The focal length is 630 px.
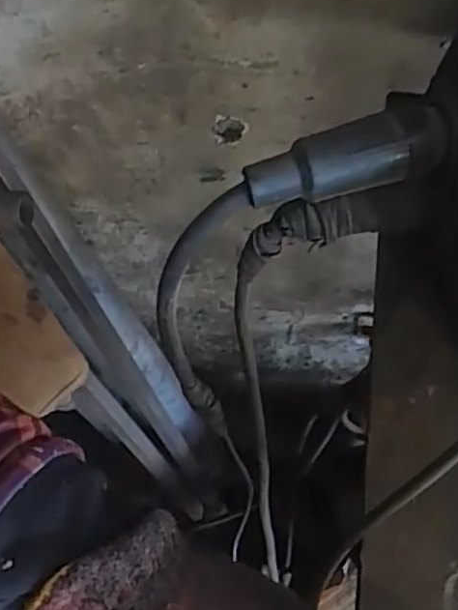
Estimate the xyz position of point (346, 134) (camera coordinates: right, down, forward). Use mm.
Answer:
(60, -88, 323)

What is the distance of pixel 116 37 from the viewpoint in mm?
562

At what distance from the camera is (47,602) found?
0.776 feet

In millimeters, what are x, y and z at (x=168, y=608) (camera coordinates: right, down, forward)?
(-22, 111, 233)

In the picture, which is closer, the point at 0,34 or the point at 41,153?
the point at 0,34

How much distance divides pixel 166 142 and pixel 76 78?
0.11 metres

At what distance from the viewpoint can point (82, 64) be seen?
585mm

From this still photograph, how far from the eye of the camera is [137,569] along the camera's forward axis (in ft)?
0.78

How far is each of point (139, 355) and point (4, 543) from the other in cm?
62.8

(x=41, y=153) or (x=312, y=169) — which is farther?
(x=41, y=153)

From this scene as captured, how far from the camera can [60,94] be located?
628mm

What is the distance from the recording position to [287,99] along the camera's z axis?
58.0 cm

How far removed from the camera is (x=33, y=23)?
0.56 meters

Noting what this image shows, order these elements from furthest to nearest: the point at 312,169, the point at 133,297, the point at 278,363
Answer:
the point at 278,363 > the point at 133,297 > the point at 312,169

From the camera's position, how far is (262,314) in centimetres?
93.1

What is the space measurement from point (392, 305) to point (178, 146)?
1.193 ft

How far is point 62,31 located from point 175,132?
14.6 cm

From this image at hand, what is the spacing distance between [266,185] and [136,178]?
1.367 feet

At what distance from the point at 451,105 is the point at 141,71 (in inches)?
13.67

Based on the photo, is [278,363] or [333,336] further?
[278,363]

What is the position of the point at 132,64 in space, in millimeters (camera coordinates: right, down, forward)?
(-89, -224, 580)

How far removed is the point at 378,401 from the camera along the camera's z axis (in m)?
0.37

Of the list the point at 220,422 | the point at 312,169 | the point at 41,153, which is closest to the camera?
the point at 312,169
